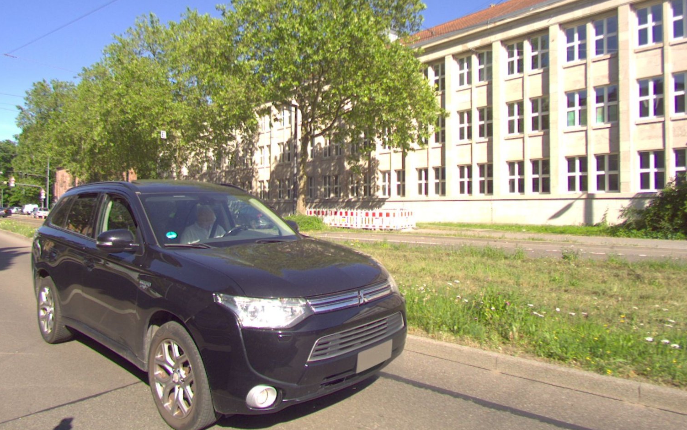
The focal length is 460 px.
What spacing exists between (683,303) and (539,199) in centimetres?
2182

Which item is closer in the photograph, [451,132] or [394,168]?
[451,132]

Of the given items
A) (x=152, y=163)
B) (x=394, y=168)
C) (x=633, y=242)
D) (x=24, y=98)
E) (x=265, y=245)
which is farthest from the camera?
(x=24, y=98)

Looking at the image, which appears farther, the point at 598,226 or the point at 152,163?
the point at 152,163

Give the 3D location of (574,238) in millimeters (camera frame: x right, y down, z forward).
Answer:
(9979, 950, 21050)

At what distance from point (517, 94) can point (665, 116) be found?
7.43 meters

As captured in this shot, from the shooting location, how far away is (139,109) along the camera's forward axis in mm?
31557

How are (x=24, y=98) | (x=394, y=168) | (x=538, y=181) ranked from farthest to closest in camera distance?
(x=24, y=98) > (x=394, y=168) > (x=538, y=181)

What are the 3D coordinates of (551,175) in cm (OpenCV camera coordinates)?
(1404, -266, 3263)

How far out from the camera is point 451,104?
3091 centimetres

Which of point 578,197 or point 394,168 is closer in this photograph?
point 578,197

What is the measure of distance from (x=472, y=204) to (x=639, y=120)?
374 inches

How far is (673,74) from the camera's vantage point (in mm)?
22940

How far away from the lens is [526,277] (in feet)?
28.0

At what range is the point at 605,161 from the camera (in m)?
25.1

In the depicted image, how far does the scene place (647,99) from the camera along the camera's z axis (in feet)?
78.4

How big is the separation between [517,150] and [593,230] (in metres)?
6.00

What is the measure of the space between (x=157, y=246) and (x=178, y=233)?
0.99 ft

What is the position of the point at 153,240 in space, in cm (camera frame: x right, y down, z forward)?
(-218, 29, 507)

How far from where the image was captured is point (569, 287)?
24.9 feet

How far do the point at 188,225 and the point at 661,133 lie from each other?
25.0 meters

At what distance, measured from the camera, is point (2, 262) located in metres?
12.4

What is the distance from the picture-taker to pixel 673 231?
1846 cm
